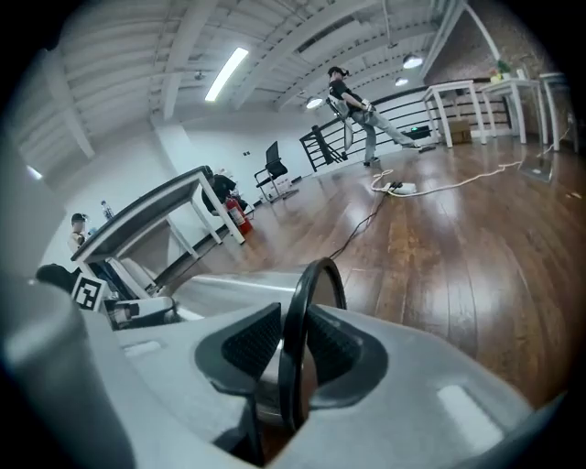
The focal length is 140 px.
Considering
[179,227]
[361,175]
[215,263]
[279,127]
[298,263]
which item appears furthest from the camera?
[279,127]

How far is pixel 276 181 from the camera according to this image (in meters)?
3.703

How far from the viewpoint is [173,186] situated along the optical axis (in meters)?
0.784

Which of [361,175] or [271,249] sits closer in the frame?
[271,249]

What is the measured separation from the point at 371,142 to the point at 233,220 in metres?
2.071

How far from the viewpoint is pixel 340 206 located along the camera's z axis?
885 mm

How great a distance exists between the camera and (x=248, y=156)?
10.686 feet

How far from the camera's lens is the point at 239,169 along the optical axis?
121.36 inches

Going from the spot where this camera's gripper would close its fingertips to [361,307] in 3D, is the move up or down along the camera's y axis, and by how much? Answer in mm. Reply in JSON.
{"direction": "down", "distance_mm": 122}

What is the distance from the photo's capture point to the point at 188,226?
2.280 metres

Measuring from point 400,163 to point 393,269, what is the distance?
4.753 feet

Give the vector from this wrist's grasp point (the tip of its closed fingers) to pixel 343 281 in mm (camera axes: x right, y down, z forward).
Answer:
(155, 84, 286)

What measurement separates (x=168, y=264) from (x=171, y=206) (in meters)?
1.416

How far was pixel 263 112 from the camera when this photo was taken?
3.484 m

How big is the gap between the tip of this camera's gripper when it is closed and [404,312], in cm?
30.3

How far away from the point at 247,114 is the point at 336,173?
334.5cm

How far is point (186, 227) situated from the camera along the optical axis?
225.2cm

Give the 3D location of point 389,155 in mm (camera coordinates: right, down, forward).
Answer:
(1554, -1332, 1807)

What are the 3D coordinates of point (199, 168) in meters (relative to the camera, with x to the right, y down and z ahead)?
(-0.772, -0.552, 0.917)

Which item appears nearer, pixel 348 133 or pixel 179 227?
pixel 348 133

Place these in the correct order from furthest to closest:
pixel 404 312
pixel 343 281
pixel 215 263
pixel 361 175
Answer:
pixel 361 175, pixel 215 263, pixel 343 281, pixel 404 312

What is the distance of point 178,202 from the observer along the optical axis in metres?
1.269

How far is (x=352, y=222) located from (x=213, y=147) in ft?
11.477

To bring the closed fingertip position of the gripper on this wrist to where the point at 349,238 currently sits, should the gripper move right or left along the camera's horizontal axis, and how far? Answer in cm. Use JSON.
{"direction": "right", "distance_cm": 23.4}

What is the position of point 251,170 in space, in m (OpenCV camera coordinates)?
(-1.139, -1.720, 3.330)

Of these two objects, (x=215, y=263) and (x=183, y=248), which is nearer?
(x=215, y=263)

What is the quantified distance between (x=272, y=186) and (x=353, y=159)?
2137 millimetres
